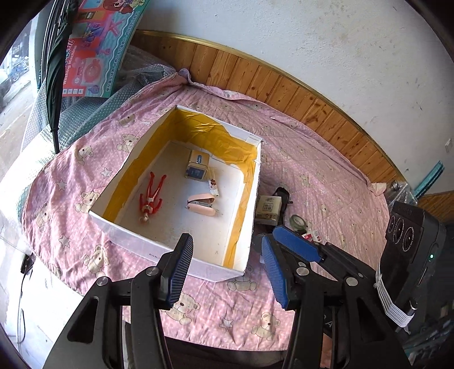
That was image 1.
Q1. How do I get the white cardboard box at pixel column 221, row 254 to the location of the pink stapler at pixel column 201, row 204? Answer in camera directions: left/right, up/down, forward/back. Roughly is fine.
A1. left 43 millimeters, up 100 millimeters, forward 25 millimeters

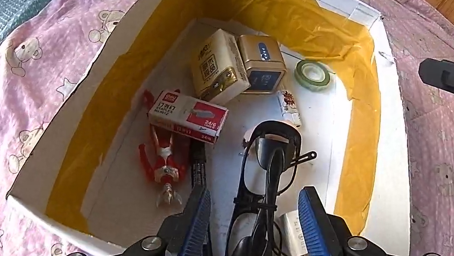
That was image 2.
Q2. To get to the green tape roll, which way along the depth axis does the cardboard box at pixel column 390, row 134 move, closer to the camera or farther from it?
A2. farther

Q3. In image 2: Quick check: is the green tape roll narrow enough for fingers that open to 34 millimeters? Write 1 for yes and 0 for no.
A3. 0

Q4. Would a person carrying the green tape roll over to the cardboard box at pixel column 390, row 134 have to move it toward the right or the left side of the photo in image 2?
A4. right

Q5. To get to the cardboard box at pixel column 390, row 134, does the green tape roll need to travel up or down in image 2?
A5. down

